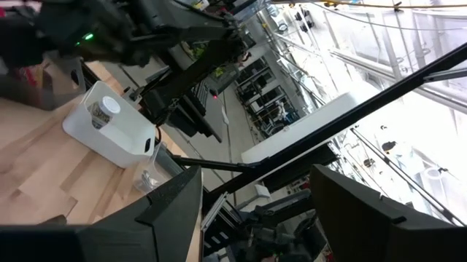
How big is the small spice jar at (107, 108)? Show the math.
Real size: about 6.0 cm
Edge pixels: (92, 119), (117, 102)
Apparent size = sqrt((117 - 92)^2 + (119 - 102)^2) = 30 px
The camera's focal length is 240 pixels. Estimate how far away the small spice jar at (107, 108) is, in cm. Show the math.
Distance from the camera = focal length * real size / apparent size = 240 * 6.0 / 30 = 48.0 cm
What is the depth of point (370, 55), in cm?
381.7
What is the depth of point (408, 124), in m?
3.759
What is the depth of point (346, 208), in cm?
7.6
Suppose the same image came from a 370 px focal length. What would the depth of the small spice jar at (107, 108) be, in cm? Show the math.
Distance from the camera = focal length * real size / apparent size = 370 * 6.0 / 30 = 74.0 cm
